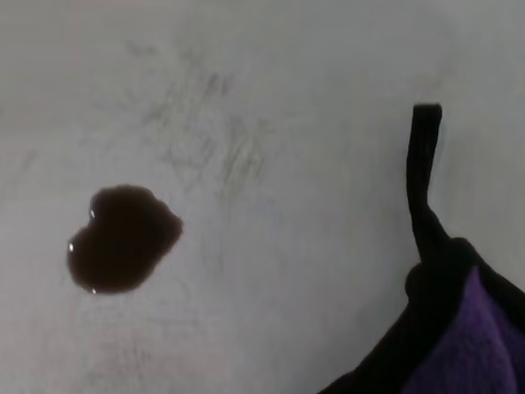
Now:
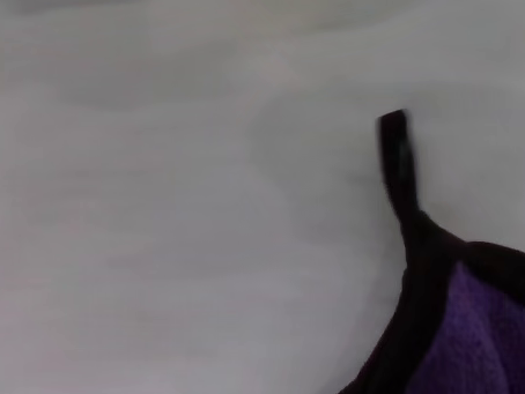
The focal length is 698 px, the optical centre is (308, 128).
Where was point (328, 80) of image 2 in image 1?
out of view
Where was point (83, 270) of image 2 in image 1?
out of view
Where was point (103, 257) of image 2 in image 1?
out of view
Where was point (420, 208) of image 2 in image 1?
moved
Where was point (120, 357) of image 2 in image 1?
out of view
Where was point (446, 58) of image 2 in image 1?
out of view
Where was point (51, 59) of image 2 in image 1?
out of view
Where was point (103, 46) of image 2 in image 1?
out of view
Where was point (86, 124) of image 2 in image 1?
out of view
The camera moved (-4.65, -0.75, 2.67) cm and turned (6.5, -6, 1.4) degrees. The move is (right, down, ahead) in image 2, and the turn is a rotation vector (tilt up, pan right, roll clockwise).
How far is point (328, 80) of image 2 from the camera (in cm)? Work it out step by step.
Same point in image 1: out of view, so can't triangulate
Estimated depth ≈ 26.0 cm
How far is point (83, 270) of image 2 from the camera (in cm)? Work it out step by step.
Same point in image 1: out of view, so can't triangulate
Estimated depth ≈ 21.9 cm
